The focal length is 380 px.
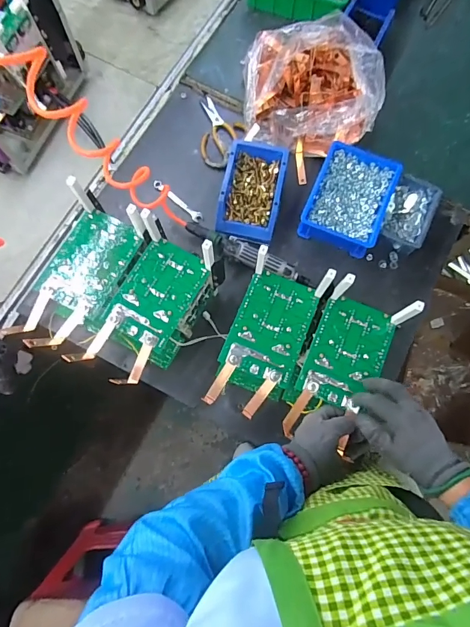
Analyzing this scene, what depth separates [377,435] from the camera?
499mm

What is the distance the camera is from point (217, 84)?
0.85 m

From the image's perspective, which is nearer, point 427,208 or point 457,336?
point 427,208

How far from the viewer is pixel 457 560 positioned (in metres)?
0.23

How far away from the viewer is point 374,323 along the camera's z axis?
595 millimetres

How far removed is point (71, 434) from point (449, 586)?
1.38 meters

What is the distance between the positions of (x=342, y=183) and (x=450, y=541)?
0.66m

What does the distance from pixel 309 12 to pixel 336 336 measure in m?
0.77

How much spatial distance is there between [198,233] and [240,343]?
26.7 centimetres

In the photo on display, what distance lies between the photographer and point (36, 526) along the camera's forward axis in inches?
50.41

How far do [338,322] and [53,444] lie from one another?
119.2 centimetres

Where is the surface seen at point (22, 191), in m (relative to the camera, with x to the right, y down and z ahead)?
(-0.453, -0.261, 0.812)

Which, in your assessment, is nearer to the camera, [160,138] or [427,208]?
[427,208]

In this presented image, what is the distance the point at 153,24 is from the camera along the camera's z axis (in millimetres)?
914

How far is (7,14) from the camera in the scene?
67.1 centimetres

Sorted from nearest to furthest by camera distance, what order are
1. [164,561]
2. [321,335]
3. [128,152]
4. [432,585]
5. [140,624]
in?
1. [432,585]
2. [140,624]
3. [164,561]
4. [321,335]
5. [128,152]

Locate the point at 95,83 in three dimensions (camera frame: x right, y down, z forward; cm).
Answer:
(-31.9, -52.4, 87.0)

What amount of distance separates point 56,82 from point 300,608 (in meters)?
1.00

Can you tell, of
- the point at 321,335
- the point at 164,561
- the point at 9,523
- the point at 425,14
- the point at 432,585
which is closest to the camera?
the point at 432,585

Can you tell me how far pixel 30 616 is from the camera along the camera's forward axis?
79.8 cm

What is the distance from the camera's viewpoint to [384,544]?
25.4 cm

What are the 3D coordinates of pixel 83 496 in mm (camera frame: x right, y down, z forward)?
(-528, 636, 1324)

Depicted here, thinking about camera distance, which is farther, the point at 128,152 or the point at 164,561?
the point at 128,152
